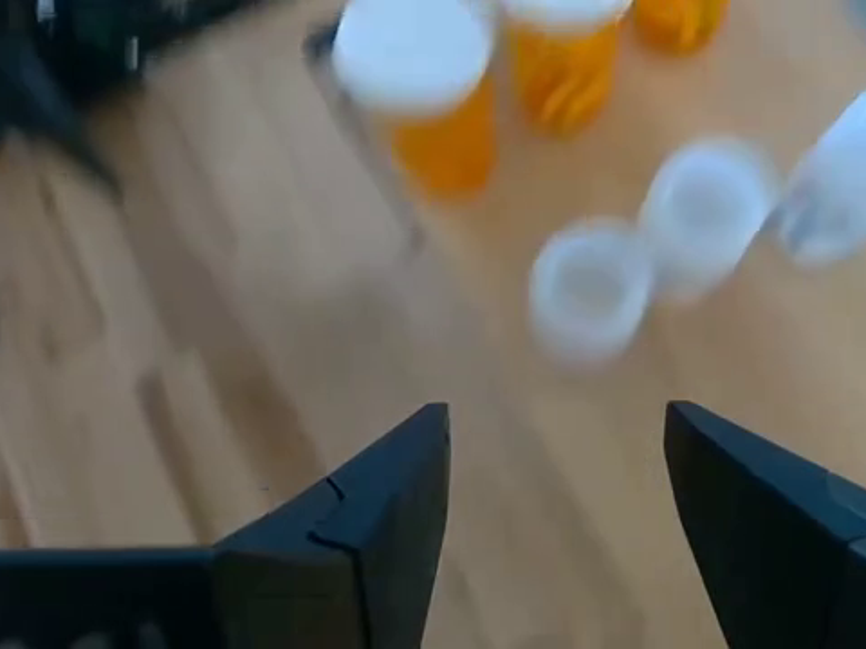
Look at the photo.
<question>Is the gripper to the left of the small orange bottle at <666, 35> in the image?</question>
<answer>yes</answer>
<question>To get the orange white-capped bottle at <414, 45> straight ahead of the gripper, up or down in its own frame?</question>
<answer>up</answer>
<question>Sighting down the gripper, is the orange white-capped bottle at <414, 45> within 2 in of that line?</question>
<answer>no</answer>
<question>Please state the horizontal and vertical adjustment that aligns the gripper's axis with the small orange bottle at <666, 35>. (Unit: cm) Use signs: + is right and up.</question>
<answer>(4.9, 8.3)</answer>
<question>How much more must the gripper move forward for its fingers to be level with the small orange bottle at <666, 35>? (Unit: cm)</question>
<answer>15.5</answer>
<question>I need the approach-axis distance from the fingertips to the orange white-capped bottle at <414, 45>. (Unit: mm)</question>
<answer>87</answer>
